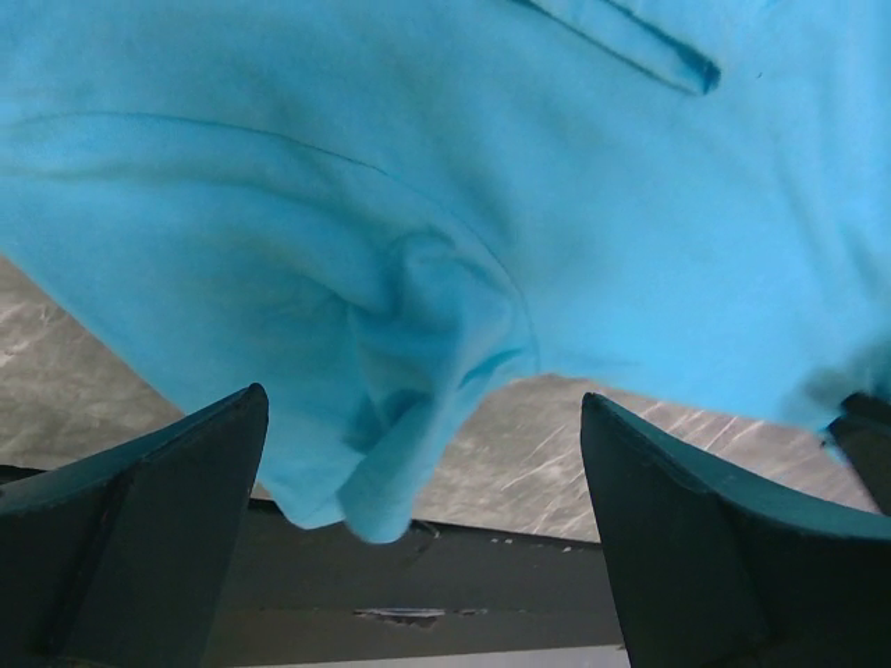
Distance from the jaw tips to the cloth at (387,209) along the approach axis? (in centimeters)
5.6 centimetres
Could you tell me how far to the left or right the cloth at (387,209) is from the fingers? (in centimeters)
1.2 centimetres left
